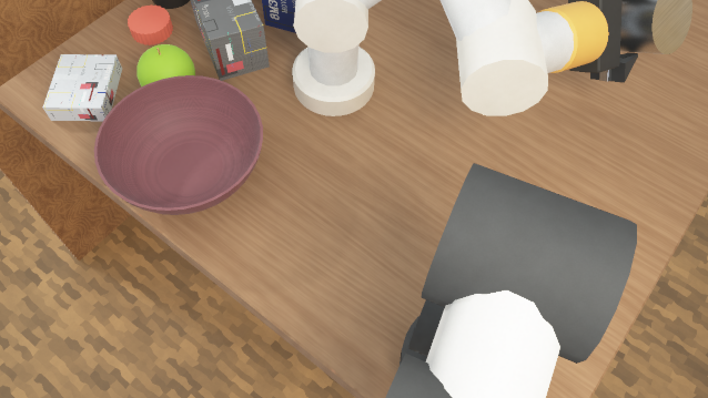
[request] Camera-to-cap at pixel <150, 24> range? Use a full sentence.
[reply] Seen from the camera, the cap at pixel <150, 24> lies at a depth of 820mm.
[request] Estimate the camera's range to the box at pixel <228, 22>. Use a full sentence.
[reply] The box at pixel <228, 22> sits 749mm from the camera.
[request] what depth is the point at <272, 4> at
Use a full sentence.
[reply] The estimated depth of the point at <272, 4> from the camera is 813mm.
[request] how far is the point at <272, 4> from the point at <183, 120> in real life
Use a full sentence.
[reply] The point at <272, 4> lies at a distance from the point at <183, 120> of about 200mm.
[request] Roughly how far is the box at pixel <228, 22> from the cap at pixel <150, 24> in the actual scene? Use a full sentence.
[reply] The cap at pixel <150, 24> lies at a distance from the box at pixel <228, 22> of about 139mm.
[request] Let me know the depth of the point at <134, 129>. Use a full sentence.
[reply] The camera sees the point at <134, 129> at a depth of 719mm.
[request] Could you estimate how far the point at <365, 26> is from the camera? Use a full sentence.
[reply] From the viewpoint of this photo, the point at <365, 26> is 649mm away.
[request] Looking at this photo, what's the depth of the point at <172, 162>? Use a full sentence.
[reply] The depth of the point at <172, 162> is 728mm.
